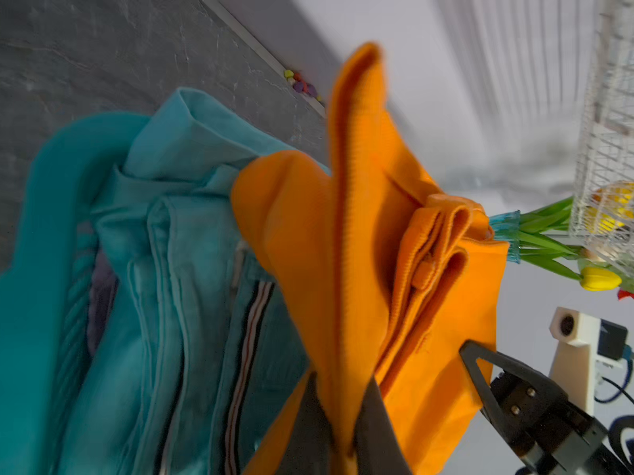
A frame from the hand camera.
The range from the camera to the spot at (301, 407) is 6.4 cm.
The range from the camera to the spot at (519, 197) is 51.6 cm.
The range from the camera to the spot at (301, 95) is 33.3 cm.
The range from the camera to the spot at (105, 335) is 12.0 cm.
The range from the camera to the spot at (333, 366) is 7.1 cm.
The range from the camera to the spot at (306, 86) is 33.8 cm.
